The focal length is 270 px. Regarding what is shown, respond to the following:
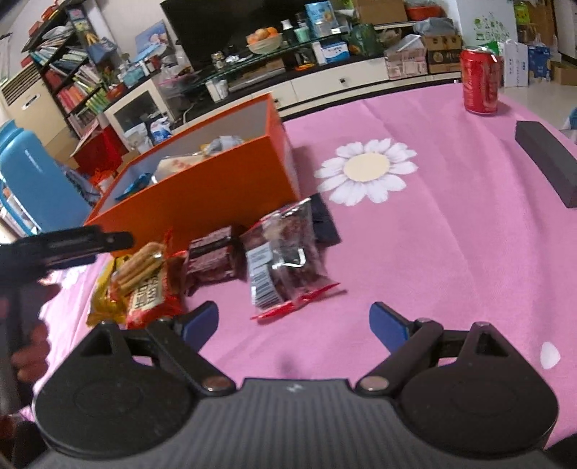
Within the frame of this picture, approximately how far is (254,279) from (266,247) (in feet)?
0.10

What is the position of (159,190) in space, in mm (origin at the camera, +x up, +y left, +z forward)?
(53, 145, 256)

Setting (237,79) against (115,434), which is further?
(237,79)

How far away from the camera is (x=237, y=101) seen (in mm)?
1391

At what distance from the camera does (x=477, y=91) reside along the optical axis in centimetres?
30.5

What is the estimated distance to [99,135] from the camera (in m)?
1.40

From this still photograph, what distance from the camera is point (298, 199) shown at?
0.946 ft

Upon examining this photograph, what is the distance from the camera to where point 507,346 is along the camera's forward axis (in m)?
0.06

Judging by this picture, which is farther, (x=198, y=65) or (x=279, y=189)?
(x=198, y=65)

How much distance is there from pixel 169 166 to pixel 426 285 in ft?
1.16

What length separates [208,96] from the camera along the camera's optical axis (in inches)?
59.79

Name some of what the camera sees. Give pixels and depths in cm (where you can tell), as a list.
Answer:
- flat dark packet [325, 220]: 26.8 cm
- red can [480, 81]: 29.0 cm
- dark brown pack [213, 260]: 26.0 cm
- dark block [548, 162]

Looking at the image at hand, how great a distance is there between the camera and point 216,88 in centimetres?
138.2

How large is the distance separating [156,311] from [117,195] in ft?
0.79

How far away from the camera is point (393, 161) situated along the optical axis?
0.31 metres

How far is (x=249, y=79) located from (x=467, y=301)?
161.9cm

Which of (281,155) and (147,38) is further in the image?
(147,38)

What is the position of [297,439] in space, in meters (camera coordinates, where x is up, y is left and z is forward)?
(-0.036, 0.000, 0.039)
